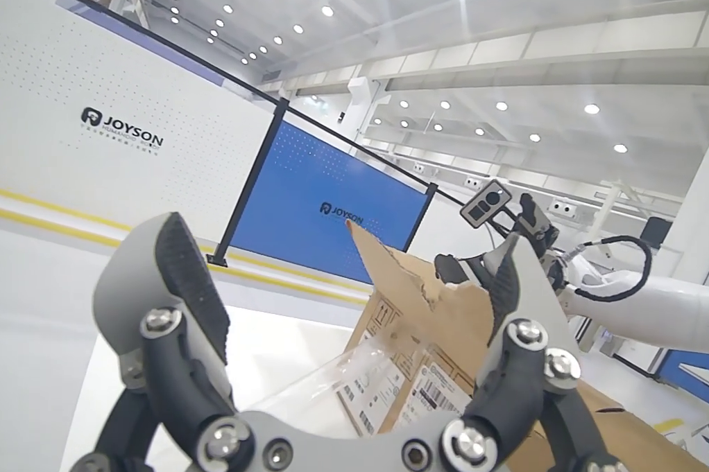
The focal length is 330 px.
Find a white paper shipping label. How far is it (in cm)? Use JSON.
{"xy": [369, 396], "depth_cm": 41.1}
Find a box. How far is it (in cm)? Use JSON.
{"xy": [433, 330], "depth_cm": 33.9}
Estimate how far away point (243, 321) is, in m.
0.54
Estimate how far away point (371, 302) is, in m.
0.47
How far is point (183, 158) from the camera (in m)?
1.98
